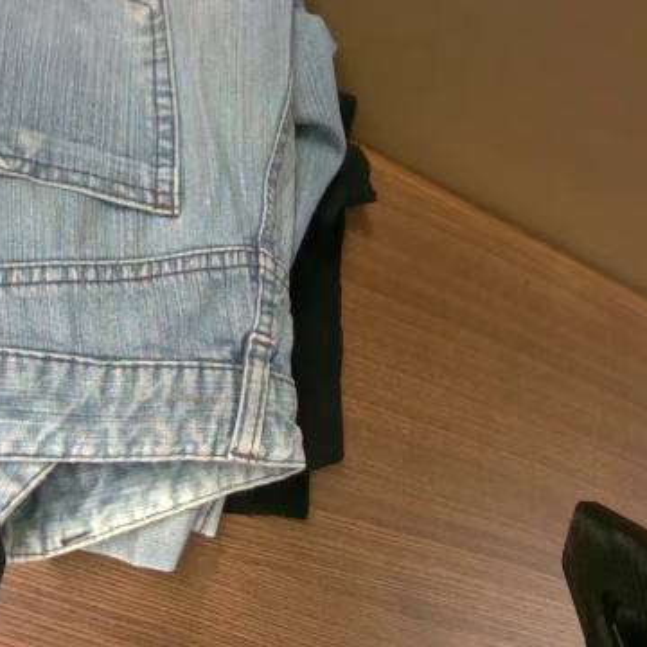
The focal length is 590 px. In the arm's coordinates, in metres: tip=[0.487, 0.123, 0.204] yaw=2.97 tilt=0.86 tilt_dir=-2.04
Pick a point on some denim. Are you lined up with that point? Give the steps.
Denim: at (65, 155)
Spot straight below the gripper: (153, 536)
Gap right in the image ≈ -0.054 m
Gap up in the image ≈ 0.142 m
Image right, in the arm's axes = (cos(yaw), sin(yaw)) = (cos(2.97), sin(2.97)) = (-0.985, 0.171)
Image up, in the arm's axes = (-sin(yaw), cos(yaw)) = (-0.171, -0.985)
Move = gap right × image right + gap up × image up = -0.054 × (-0.985, 0.171) + 0.142 × (-0.171, -0.985) = (0.029, -0.149) m
Goal = tip + move = (0.487, 0.123) + (0.029, -0.149) = (0.516, -0.026) m
Length of the move = √(0.029² + (-0.149)²) = 0.152 m
Lined up (within 0.02 m)? 0.152 ≥ 0.02, so no
